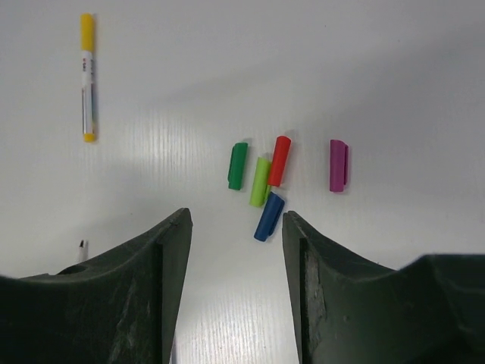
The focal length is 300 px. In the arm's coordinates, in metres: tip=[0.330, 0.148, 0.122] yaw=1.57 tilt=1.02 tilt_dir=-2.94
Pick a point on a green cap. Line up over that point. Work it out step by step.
Green cap: at (239, 149)
Spot straight below the gripper: (284, 213)
Offset right in the picture ≈ -0.036 m
Offset up in the picture ≈ 0.054 m
Picture right, in the arm's axes = (cos(yaw), sin(yaw)) = (cos(1.57), sin(1.57)) = (0.001, 1.000)
Picture up, in the arm's axes = (-sin(yaw), cos(yaw)) = (-1.000, 0.001)
Move = offset right · picture right + offset up · picture up = -0.036 · (0.001, 1.000) + 0.054 · (-1.000, 0.001) = (-0.054, -0.036) m
Goal = tip + move = (0.330, 0.148) + (-0.054, -0.036) = (0.276, 0.112) m
Distance to move = √((-0.054)² + (-0.036)²) = 0.065 m
Already lined up (within 0.02 m)? 0.065 ≥ 0.02, so no
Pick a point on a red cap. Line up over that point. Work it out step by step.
Red cap: at (283, 142)
Spot straight below the gripper: (284, 213)
Offset right in the picture ≈ 0.003 m
Offset up in the picture ≈ 0.058 m
Picture right, in the arm's axes = (cos(yaw), sin(yaw)) = (cos(1.57), sin(1.57)) = (0.001, 1.000)
Picture up, in the arm's axes = (-sin(yaw), cos(yaw)) = (-1.000, 0.001)
Move = offset right · picture right + offset up · picture up = 0.003 · (0.001, 1.000) + 0.058 · (-1.000, 0.001) = (-0.058, 0.003) m
Goal = tip + move = (0.330, 0.148) + (-0.058, 0.003) = (0.272, 0.151) m
Distance to move = √((-0.058)² + 0.003²) = 0.058 m
Already lined up (within 0.02 m)? 0.058 ≥ 0.02, so no
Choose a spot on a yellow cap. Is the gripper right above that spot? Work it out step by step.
Yellow cap: at (86, 18)
Spot straight below the gripper: (284, 213)
Offset right in the picture ≈ -0.214 m
Offset up in the picture ≈ 0.211 m
Picture right, in the arm's axes = (cos(yaw), sin(yaw)) = (cos(1.57), sin(1.57)) = (0.001, 1.000)
Picture up, in the arm's axes = (-sin(yaw), cos(yaw)) = (-1.000, 0.001)
Move = offset right · picture right + offset up · picture up = -0.214 · (0.001, 1.000) + 0.211 · (-1.000, 0.001) = (-0.211, -0.214) m
Goal = tip + move = (0.330, 0.148) + (-0.211, -0.214) = (0.119, -0.066) m
Distance to move = √((-0.211)² + (-0.214)²) = 0.301 m
Lined up (within 0.02 m)? 0.301 ≥ 0.02, so no
